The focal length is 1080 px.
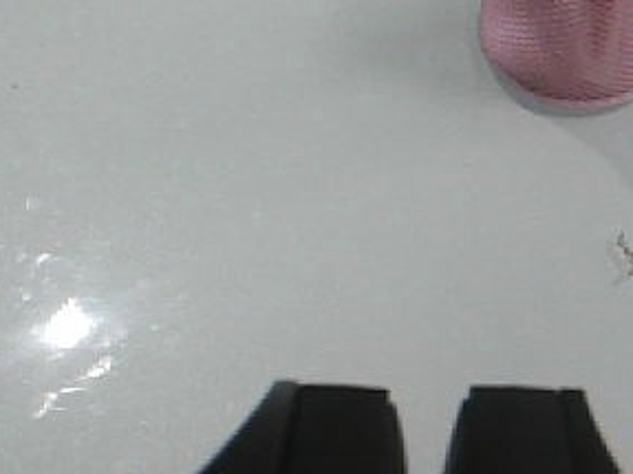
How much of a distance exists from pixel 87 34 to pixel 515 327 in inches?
8.51

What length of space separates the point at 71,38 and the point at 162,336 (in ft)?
0.473

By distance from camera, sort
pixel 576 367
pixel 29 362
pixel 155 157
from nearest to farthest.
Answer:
pixel 576 367
pixel 29 362
pixel 155 157

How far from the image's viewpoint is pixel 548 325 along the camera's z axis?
363 mm

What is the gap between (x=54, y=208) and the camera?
412 mm

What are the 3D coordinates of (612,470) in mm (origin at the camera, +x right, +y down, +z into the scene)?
(27, 21, 98)

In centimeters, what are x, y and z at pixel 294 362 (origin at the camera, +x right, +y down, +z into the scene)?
(-0.7, 4.2, 36.9)

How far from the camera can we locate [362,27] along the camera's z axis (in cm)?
43.8

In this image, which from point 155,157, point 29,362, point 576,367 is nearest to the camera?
point 576,367

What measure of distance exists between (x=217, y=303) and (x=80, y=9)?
0.503ft

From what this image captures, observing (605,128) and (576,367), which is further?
(605,128)

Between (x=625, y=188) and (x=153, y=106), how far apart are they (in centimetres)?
18.4

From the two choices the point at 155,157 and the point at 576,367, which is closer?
the point at 576,367

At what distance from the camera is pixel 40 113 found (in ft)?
1.428

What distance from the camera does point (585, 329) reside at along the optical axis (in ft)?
1.181

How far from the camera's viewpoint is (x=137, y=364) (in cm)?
37.6

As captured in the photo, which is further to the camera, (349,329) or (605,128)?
(605,128)

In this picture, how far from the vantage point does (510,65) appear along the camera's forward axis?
0.405 metres

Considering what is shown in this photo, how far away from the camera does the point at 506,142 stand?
15.80 inches

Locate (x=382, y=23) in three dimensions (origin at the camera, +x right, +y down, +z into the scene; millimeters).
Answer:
(27, -87, 438)

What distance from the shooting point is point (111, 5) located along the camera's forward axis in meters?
0.460

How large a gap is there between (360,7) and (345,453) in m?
0.360

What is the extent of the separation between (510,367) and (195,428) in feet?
0.347
